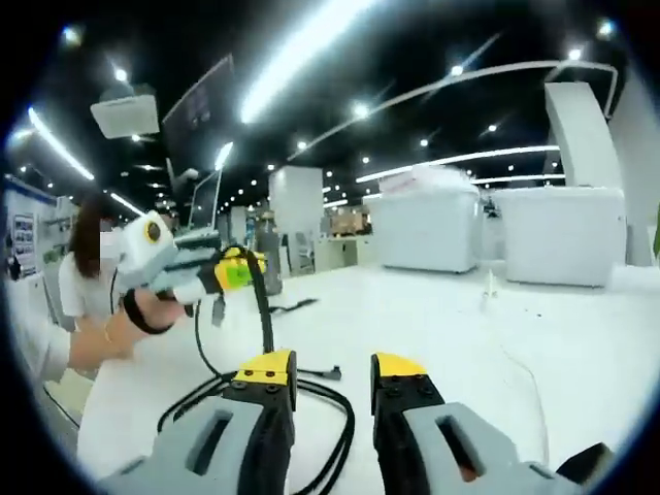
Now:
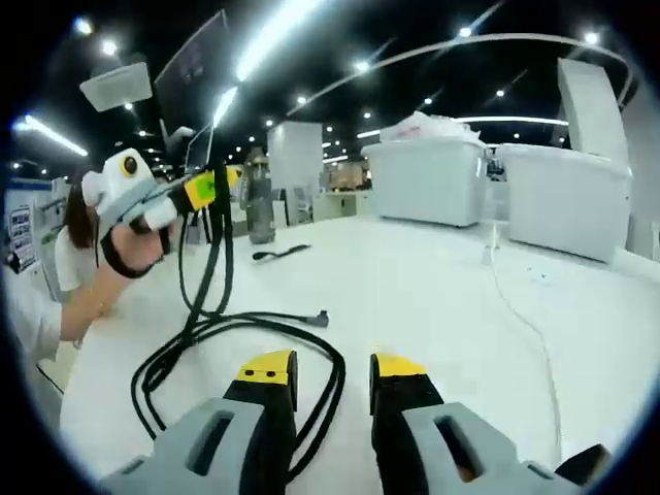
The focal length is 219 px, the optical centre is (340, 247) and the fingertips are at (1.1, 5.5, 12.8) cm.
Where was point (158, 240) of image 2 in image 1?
[181, 308]
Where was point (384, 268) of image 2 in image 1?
[388, 322]
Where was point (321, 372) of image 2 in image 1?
[335, 425]
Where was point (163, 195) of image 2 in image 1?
[190, 271]
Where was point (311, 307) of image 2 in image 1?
[325, 363]
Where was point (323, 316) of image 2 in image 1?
[336, 371]
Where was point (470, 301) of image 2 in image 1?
[467, 349]
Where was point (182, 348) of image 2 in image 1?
[201, 398]
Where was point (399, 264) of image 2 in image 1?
[402, 317]
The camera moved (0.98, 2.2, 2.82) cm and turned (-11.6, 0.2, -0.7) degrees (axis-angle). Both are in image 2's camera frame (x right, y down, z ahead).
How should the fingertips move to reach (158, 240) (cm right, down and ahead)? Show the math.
Match in image 1: (181, 308)
Lens distortion: too large to triangulate
Estimated depth ≈ 16.6 cm
Right of the camera ≈ -18.6 cm
Down from the camera ≈ -0.7 cm
From the fingertips = (right, down, depth) - fingertips = (-18.6, -0.7, 16.6) - (1.1, 5.5, 12.8) = (-19.7, -6.2, 3.8) cm
Between the fingers? no
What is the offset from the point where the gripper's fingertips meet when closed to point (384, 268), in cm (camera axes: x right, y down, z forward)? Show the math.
Match in image 1: (388, 322)
Lens distortion: small
Without the rotation = (388, 322) rotated by (11.6, -0.2, 0.7) degrees = (384, 276)
Shift in y = 276 - 268 = 8 px, too small to triangulate
Estimated depth ≈ 33.4 cm
Right of the camera = (x - centre x) * depth / focal length = (384 - 340) * 33.4 / 219 = 6.7 cm
Down from the camera = (y - centre y) * depth / focal length = (268 - 247) * 33.4 / 219 = 3.2 cm
From the fingertips = (right, down, depth) - fingertips = (6.7, 3.2, 33.4) - (1.1, 5.5, 12.8) = (5.6, -2.3, 20.6) cm
Between the fingers? no
